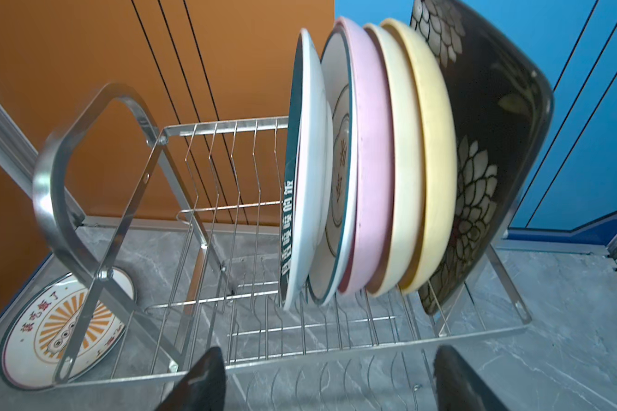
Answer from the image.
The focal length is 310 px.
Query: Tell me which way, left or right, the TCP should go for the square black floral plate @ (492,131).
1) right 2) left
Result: 1
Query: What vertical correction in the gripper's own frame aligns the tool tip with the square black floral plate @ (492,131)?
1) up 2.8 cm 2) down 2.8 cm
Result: 1
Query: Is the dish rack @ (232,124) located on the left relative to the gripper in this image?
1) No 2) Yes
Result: 2
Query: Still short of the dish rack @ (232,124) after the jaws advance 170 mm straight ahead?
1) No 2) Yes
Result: 2
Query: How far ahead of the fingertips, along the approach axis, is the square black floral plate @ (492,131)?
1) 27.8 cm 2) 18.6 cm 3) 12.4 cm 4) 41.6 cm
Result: 3
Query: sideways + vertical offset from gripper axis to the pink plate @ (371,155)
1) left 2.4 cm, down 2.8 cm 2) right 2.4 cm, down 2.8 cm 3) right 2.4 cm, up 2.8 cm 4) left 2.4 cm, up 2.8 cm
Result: 3
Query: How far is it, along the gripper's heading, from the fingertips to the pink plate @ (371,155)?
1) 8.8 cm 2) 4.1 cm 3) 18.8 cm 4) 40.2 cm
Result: 1
